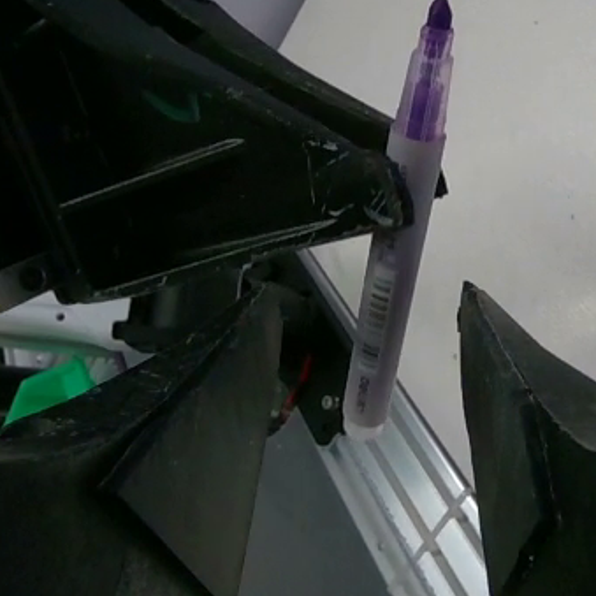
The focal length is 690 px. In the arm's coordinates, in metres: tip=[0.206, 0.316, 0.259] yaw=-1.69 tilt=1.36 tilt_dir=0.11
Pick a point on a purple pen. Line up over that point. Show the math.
Purple pen: at (415, 148)
Spot straight below the gripper: (376, 304)
Error right in the picture ≈ 0.027 m
Error up in the picture ≈ 0.022 m
Picture right, in the arm's axes = (cos(yaw), sin(yaw)) = (cos(-1.69), sin(-1.69)) = (-0.119, -0.993)
Picture up, in the arm's axes = (-sin(yaw), cos(yaw)) = (0.993, -0.119)
Move = error right × picture right + error up × picture up = 0.027 × (-0.119, -0.993) + 0.022 × (0.993, -0.119) = (0.019, -0.029) m
Target = tip + move = (0.206, 0.316) + (0.019, -0.029) = (0.225, 0.287) m
Distance to move = √(0.019² + (-0.029)²) = 0.035 m
Lined up before moving (within 0.02 m)? 0.035 ≥ 0.02, so no
